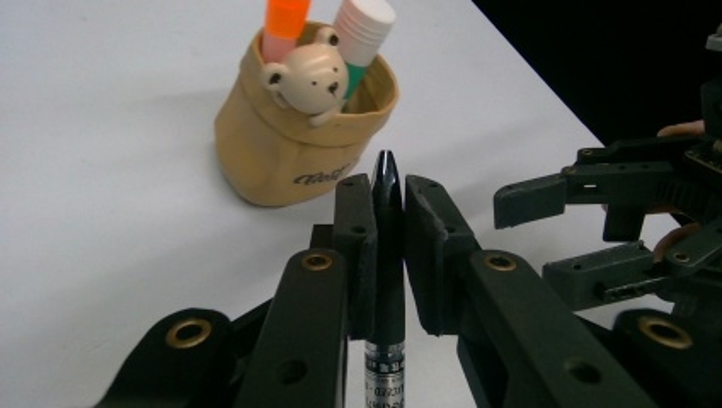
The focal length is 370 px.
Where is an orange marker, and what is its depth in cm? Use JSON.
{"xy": [285, 21], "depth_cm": 14.7}
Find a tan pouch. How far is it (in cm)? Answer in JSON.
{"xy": [290, 145], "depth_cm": 17.0}
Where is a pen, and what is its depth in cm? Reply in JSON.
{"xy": [387, 281], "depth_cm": 9.2}
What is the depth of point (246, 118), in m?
0.175
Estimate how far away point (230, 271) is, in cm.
18.6
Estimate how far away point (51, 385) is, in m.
0.136
